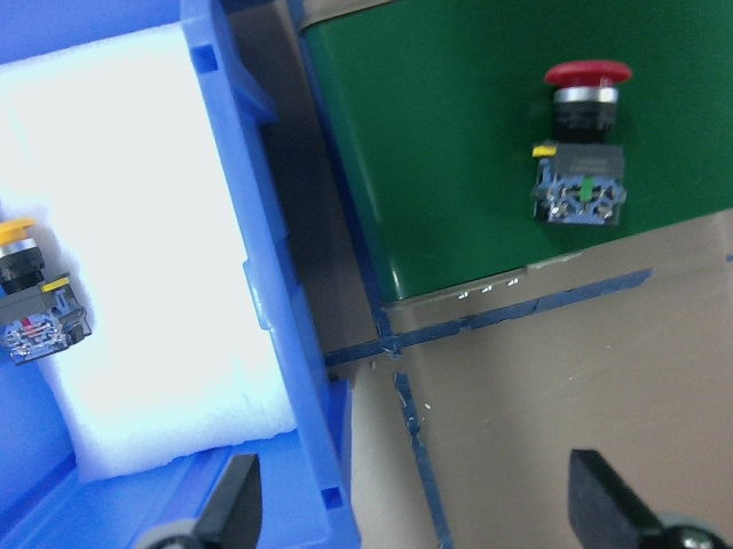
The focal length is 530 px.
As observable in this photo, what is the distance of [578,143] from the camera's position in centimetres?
26.1

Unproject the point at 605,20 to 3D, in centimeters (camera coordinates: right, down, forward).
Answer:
(11.9, -13.0, 26.8)

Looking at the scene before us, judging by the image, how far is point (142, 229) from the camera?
318 millimetres

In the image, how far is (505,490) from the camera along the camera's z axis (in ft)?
1.254

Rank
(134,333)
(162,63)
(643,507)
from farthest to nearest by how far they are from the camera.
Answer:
1. (134,333)
2. (162,63)
3. (643,507)

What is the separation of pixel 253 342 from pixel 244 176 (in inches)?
5.71

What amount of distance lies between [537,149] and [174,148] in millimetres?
204

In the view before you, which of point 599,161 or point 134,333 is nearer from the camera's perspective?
point 599,161

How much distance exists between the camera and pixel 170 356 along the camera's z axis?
0.329 m

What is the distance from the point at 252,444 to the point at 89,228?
0.165 metres

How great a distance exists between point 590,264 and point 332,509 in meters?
0.236

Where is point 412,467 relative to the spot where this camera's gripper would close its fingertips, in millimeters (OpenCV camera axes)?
(18, 78, 218)

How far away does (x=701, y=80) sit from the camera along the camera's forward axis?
0.903 ft

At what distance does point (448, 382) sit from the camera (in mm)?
369

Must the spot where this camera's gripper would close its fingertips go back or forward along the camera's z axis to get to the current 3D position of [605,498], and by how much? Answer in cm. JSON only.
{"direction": "back", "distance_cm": 3.8}

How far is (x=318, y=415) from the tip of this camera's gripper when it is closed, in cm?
7.5

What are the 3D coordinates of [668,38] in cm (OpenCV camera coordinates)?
(15.3, -12.2, 27.1)

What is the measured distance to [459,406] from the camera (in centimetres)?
37.2

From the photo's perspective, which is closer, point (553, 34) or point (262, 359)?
point (553, 34)

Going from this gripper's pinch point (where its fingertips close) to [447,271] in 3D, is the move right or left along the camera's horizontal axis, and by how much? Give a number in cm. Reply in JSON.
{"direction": "right", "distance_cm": 2.9}

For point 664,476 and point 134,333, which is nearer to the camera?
point 134,333

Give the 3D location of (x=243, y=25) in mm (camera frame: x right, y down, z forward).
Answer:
(-79, -157, 331)

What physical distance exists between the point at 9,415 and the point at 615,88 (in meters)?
0.374

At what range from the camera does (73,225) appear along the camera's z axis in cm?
31.8

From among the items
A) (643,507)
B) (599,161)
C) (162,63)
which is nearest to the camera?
(643,507)

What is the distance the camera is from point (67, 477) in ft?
1.099

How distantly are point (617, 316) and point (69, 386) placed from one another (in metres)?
0.362
